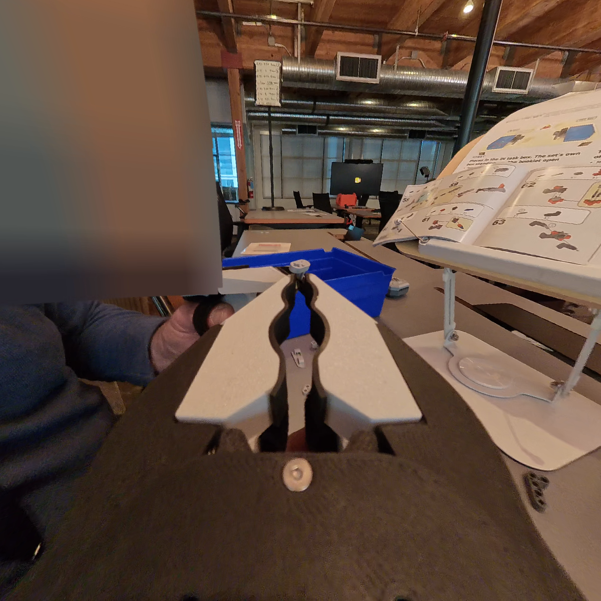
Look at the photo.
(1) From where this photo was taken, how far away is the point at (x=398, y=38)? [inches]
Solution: The point at (x=398, y=38) sits about 150 inches away.
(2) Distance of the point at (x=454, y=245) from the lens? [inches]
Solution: It's about 11 inches away.
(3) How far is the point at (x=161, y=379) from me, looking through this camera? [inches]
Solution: It's about 3 inches away.
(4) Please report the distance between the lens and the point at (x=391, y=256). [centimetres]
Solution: Maybe 105 centimetres.
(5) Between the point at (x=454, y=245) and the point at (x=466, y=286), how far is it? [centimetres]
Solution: My estimate is 48 centimetres.
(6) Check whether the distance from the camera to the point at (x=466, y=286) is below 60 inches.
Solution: Yes
